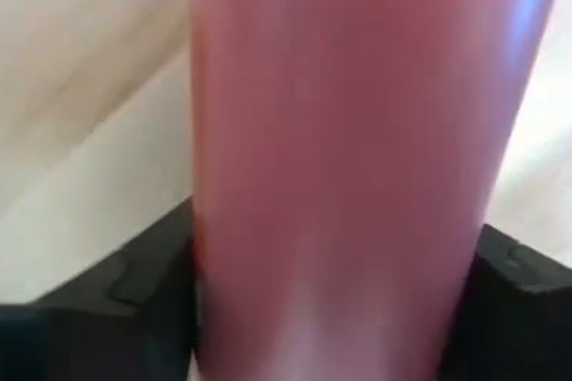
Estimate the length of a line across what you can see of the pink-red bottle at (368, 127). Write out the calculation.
True size: about 4.5 cm
Edges: (196, 127), (510, 127)
Size in the image = 510 - 196 = 314 px
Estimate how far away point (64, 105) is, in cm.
10.6
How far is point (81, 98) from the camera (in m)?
0.105
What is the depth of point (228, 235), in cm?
6.9
